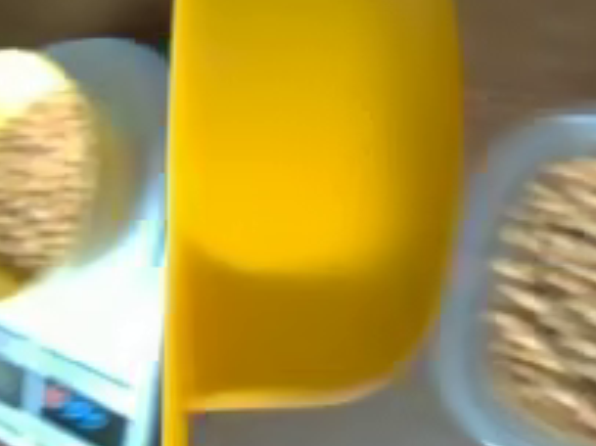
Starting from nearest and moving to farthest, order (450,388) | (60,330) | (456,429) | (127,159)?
(450,388) → (456,429) → (127,159) → (60,330)

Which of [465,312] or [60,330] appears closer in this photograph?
[465,312]

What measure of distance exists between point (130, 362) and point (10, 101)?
5.65 inches

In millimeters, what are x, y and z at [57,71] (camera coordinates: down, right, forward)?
(-67, -107, 411)

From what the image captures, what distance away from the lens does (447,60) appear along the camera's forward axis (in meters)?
0.108

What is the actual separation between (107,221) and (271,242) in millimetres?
331

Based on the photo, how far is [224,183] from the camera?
9.5 cm

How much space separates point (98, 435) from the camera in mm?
463

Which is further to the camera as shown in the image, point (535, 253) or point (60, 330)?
point (60, 330)

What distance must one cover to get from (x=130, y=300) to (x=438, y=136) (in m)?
0.361

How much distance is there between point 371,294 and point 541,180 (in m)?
0.235

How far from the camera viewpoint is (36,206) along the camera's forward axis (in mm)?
455

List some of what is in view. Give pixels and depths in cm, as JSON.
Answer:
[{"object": "scoop", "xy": [306, 145], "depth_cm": 9.9}]

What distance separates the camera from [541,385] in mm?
321

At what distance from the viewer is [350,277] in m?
0.101

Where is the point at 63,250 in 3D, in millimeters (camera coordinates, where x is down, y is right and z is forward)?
(13, -112, 442)

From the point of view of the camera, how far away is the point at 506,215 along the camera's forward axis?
32.7 cm

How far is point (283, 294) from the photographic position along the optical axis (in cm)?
9.8
